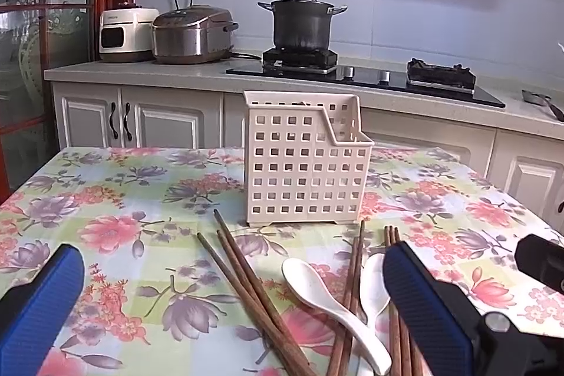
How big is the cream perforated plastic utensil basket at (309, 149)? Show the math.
Physical size ≈ 16.4 cm
Edges: (308, 92), (310, 221)
Size in the image = √((310 − 308)² + (221 − 92)²) = 129 px
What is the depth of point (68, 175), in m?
0.559
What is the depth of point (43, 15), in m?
1.410
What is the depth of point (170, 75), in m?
1.061
